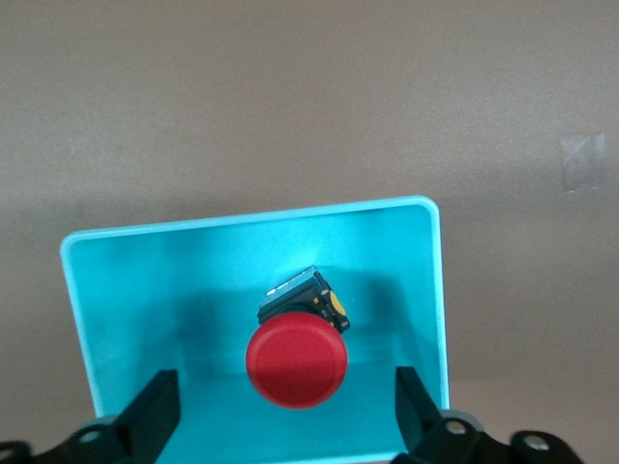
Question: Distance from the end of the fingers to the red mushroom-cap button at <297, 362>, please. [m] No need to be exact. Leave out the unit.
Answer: 0.03

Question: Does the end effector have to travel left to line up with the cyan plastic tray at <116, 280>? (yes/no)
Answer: Yes.

